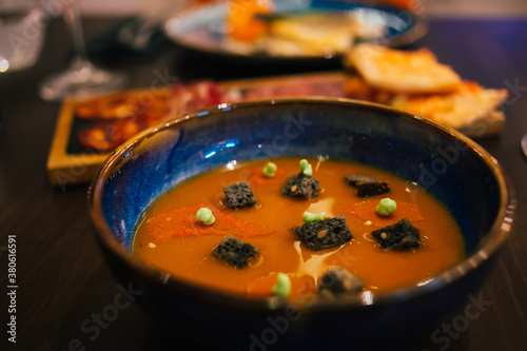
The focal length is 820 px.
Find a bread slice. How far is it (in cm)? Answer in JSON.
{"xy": [455, 104], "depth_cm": 57.6}
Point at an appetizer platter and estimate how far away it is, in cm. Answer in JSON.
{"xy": [354, 81], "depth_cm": 63.0}
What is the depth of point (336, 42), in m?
0.715
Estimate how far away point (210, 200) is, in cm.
43.9
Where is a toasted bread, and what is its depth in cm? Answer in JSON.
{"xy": [402, 70], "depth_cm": 61.8}
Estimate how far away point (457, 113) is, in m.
0.566
